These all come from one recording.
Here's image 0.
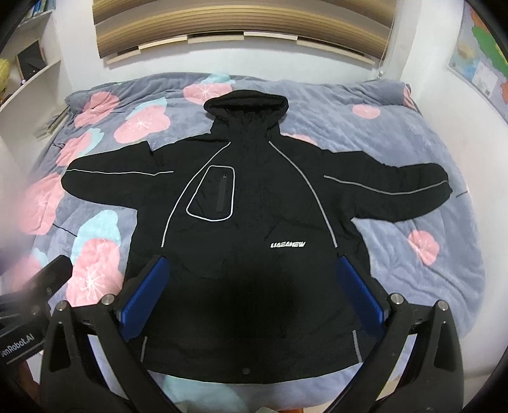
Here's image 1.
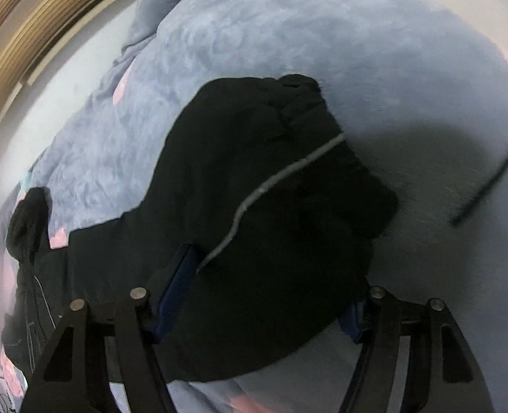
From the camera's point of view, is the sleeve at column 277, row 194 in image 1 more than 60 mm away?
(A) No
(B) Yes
B
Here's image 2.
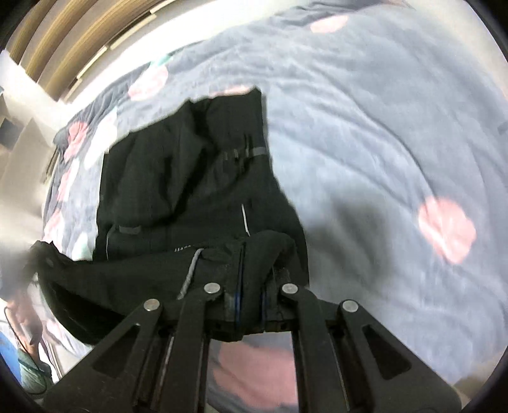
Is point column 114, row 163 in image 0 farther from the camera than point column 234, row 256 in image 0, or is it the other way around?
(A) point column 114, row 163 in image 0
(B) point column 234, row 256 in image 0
A
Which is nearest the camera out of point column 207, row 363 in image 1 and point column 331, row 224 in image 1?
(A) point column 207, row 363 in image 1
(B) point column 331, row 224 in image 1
B
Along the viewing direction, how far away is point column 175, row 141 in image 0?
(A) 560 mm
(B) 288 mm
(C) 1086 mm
A
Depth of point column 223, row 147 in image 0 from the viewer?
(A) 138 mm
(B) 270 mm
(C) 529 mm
C
